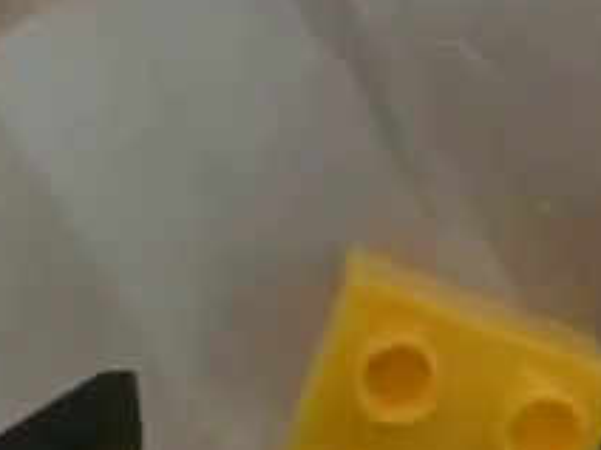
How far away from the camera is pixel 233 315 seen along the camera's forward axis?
0.12 metres

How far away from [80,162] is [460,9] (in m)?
0.05

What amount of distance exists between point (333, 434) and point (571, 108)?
50mm

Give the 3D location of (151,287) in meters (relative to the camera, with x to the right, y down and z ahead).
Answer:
(-0.019, 0.008, 0.119)

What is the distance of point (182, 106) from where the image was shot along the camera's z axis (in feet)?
0.38

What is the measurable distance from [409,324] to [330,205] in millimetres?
25

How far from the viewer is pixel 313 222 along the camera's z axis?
4.60 inches

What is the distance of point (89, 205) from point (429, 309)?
47mm

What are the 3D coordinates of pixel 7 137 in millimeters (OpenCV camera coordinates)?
(-38, -11, 117)

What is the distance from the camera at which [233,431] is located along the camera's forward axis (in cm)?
12.1

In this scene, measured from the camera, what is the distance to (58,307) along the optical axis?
12.0cm

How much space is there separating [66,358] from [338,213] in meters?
0.04

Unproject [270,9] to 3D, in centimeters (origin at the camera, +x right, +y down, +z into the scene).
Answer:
(-0.4, -2.6, 11.4)

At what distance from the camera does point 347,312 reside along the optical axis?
9.7cm

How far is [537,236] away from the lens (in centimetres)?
11.6

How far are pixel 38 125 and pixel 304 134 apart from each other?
0.111 ft

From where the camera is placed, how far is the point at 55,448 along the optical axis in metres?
0.08

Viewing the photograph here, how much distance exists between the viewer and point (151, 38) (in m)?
0.12
